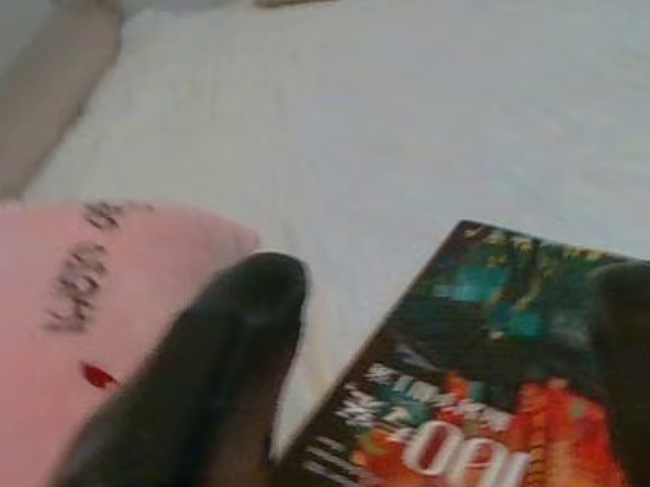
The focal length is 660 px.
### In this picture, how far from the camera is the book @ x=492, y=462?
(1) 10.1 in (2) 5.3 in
(1) 10.1 in

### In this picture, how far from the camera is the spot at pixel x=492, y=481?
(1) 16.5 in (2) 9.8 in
(2) 9.8 in

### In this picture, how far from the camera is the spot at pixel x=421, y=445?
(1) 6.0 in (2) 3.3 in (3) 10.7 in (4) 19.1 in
(3) 10.7 in

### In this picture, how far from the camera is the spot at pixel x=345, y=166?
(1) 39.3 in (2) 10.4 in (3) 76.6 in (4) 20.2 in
(4) 20.2 in

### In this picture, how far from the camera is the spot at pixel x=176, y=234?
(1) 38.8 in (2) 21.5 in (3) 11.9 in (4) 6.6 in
(3) 11.9 in

